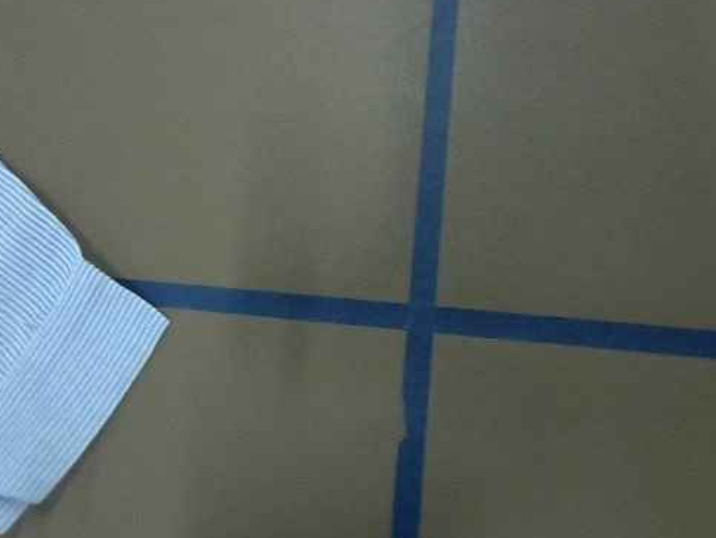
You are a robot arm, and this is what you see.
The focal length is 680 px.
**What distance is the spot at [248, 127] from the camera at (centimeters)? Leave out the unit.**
27.6

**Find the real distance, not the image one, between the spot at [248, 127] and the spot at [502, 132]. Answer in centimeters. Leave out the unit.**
10.1

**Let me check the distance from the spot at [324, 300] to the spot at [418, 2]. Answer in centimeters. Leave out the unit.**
12.7

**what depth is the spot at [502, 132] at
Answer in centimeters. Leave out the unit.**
26.6

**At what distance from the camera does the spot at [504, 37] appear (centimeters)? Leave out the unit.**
27.0

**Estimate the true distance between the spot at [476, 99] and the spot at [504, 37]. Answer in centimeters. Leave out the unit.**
2.8

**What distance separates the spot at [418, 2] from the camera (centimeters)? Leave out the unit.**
27.5

